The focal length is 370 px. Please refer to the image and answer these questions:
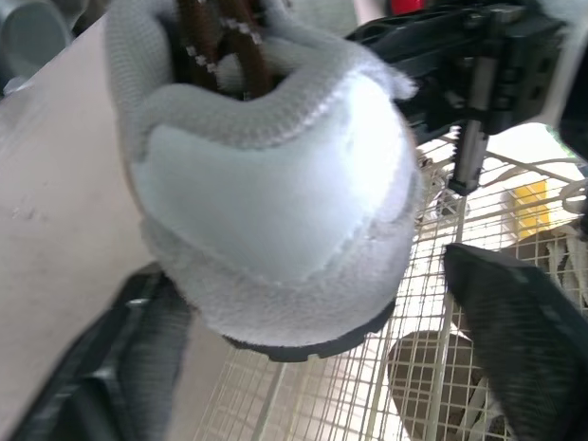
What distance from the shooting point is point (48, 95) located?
0.796 feet

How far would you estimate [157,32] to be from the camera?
0.07 meters

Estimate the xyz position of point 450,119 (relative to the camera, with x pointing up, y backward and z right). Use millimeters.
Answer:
(40, -143, 61)

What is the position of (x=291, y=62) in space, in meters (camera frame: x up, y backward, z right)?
(0.031, -0.071, -0.001)

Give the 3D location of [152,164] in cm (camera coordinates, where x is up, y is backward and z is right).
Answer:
(1.0, -6.4, -2.5)

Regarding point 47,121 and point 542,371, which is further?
point 47,121

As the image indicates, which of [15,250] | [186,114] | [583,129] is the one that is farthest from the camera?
[15,250]

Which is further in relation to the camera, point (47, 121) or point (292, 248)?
point (47, 121)

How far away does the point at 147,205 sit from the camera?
69mm

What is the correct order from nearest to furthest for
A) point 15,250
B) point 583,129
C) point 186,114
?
1. point 186,114
2. point 583,129
3. point 15,250

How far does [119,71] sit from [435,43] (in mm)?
99

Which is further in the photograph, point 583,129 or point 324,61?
point 583,129

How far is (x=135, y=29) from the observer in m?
0.07

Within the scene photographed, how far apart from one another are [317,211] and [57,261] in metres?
0.22

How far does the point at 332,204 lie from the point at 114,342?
44mm

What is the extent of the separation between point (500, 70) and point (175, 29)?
0.354ft

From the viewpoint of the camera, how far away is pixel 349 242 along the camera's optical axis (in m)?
0.07

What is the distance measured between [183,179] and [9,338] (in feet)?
0.68

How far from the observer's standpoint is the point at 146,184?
67 mm

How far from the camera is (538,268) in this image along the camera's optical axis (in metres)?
0.07

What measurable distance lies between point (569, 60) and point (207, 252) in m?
0.14

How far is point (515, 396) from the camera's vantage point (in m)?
0.07

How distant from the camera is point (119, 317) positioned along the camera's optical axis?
6.7 cm
